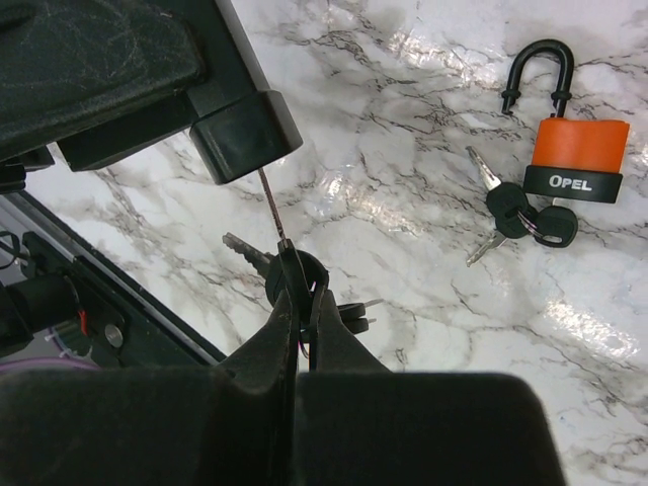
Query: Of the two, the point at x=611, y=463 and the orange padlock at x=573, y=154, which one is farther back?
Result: the point at x=611, y=463
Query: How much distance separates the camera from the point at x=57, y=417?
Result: 3.2 cm
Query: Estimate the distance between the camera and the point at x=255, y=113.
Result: 9.5 cm
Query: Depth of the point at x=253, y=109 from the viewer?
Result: 9.4 cm
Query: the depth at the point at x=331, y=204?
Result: 30.6 cm
